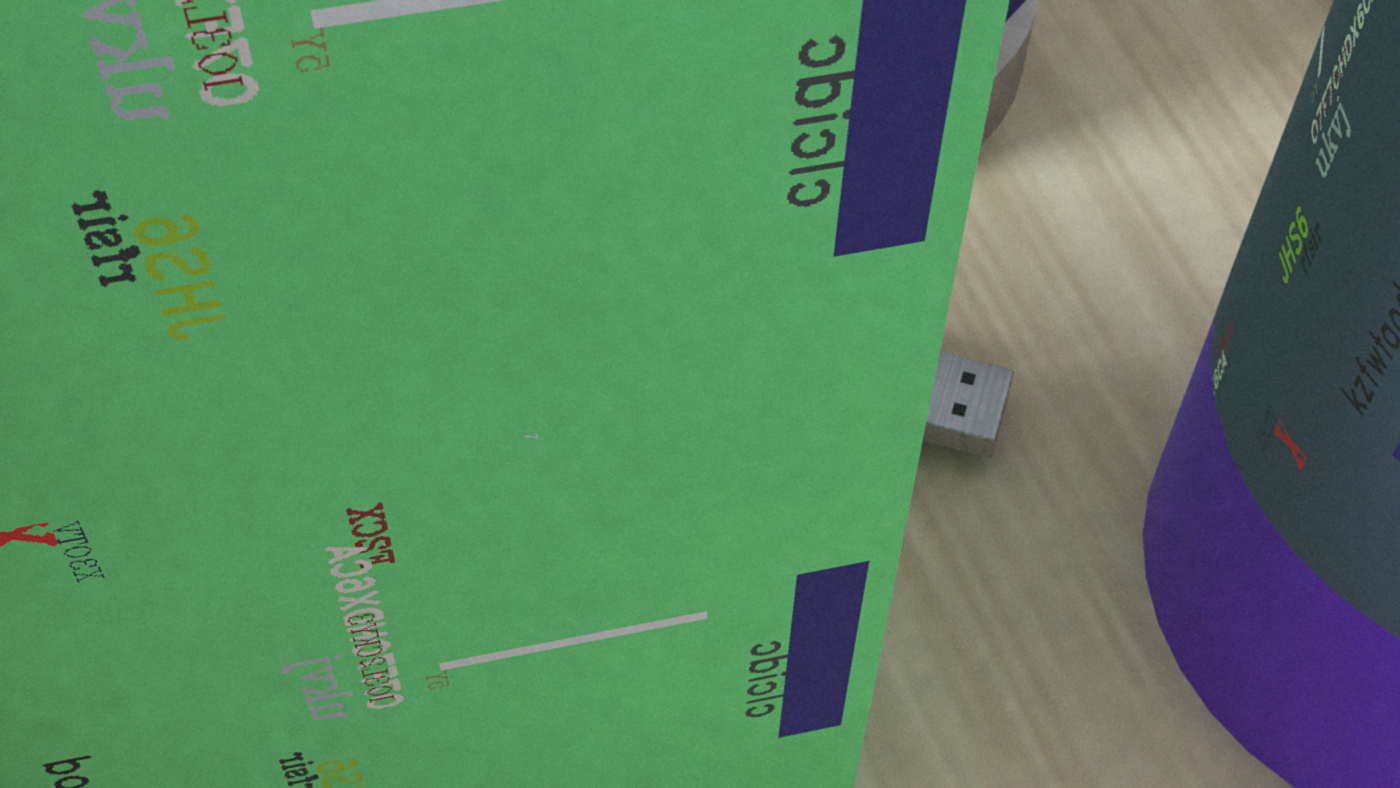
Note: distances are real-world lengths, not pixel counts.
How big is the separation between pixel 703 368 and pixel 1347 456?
0.263 ft

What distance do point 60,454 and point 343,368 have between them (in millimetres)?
21

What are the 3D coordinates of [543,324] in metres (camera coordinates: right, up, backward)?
(-0.011, 0.005, -0.145)

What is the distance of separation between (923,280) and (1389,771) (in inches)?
4.49

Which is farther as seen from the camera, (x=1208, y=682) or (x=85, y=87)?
(x=1208, y=682)

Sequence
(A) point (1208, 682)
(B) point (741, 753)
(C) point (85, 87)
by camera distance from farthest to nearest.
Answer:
(A) point (1208, 682), (B) point (741, 753), (C) point (85, 87)

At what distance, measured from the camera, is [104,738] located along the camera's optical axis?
0.181 metres

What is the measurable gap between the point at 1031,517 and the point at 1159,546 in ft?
0.062

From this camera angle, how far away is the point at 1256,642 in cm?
23.4

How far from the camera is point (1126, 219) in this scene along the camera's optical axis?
29.5 cm

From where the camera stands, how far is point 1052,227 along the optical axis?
294 mm

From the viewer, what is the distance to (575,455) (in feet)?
0.525

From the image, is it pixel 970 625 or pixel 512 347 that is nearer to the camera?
pixel 512 347

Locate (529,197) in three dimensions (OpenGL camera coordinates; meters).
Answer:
(-0.011, 0.013, -0.133)

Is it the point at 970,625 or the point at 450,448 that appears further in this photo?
the point at 970,625

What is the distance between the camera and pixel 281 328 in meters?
0.139

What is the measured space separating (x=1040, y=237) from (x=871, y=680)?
105mm

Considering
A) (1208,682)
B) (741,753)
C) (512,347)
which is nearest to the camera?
(512,347)

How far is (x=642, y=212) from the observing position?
13.7 centimetres

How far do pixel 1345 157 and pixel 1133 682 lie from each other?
0.088 m

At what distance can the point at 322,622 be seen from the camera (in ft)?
0.566

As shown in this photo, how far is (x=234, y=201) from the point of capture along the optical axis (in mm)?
127

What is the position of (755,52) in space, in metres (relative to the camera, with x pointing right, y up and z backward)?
(0.003, 0.021, -0.127)
